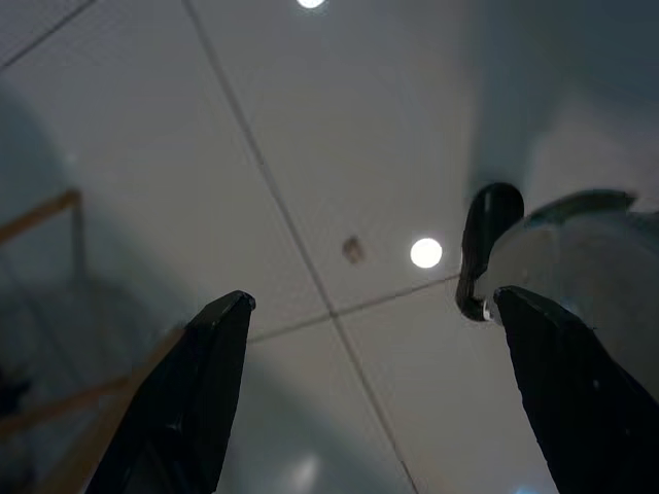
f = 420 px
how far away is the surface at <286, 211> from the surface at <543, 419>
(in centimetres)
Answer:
Around 57.0 centimetres.
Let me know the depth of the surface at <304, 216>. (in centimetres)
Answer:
It's roughly 63.2 centimetres from the lens.
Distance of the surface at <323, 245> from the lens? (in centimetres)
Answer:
It's about 64.0 centimetres away.
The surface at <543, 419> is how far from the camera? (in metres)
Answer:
About 0.087 metres.
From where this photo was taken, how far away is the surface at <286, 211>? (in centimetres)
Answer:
The depth is 63.7 centimetres.
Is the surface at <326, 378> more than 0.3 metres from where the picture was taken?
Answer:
Yes.
